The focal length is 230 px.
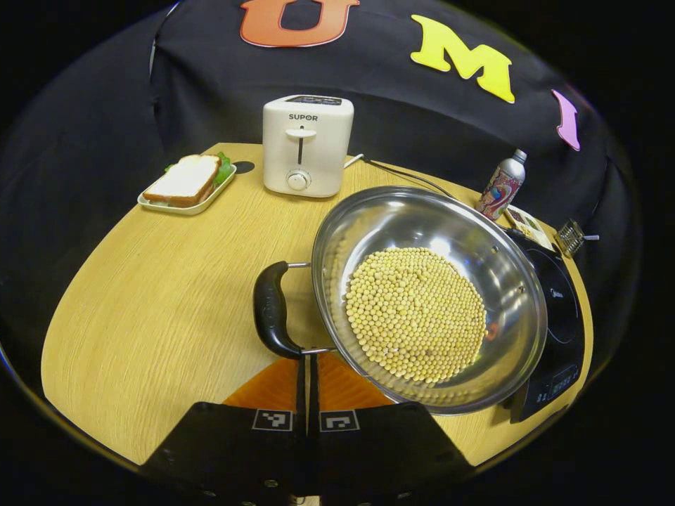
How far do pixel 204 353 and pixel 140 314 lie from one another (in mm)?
90

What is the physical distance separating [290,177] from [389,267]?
7.23 inches

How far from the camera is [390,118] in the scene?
46.9cm

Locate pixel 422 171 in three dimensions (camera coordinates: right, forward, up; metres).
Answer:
(0.244, 0.568, 0.261)

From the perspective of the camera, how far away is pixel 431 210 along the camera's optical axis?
259 millimetres

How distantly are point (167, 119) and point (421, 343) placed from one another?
0.780 metres

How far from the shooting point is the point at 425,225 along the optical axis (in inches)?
10.59

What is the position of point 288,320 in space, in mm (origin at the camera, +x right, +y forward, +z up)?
(-44, 194, -71)

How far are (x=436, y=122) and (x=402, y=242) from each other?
45.9 centimetres

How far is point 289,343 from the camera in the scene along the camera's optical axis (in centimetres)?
12.5

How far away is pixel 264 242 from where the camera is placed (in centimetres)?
25.6

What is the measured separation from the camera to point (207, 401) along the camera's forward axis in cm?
12.3

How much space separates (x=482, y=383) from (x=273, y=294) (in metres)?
0.214

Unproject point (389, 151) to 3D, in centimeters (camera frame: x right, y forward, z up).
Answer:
(14.4, 53.8, 30.8)

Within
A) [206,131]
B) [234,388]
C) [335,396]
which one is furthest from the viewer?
[206,131]

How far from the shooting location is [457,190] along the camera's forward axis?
46.7cm

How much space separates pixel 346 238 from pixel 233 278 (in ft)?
0.413

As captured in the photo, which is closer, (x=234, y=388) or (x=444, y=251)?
(x=234, y=388)

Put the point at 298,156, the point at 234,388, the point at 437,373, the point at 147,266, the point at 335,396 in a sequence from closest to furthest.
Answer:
the point at 335,396, the point at 234,388, the point at 437,373, the point at 147,266, the point at 298,156

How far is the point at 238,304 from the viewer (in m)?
0.195

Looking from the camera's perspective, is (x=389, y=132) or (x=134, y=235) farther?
(x=389, y=132)

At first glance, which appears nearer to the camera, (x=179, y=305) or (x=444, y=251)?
(x=179, y=305)

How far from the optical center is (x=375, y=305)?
21.5 centimetres
